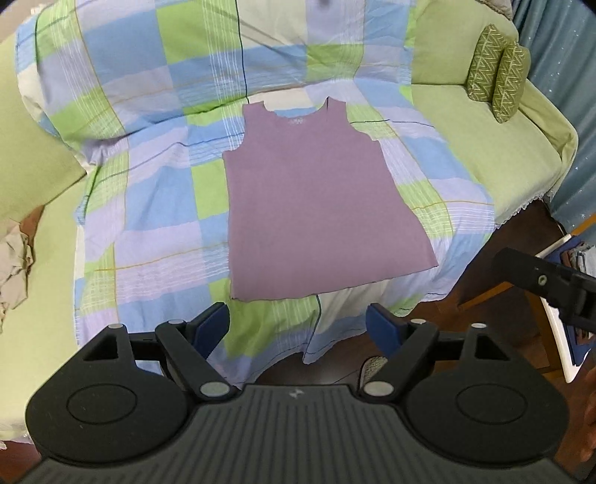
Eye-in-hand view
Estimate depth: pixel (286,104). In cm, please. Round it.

67 centimeters

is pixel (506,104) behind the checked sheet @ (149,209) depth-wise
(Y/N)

Y

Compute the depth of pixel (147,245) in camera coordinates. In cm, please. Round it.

47 centimeters

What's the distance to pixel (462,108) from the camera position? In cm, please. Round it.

87 centimeters

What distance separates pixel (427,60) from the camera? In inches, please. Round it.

29 inches

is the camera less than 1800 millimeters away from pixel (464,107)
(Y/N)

Y

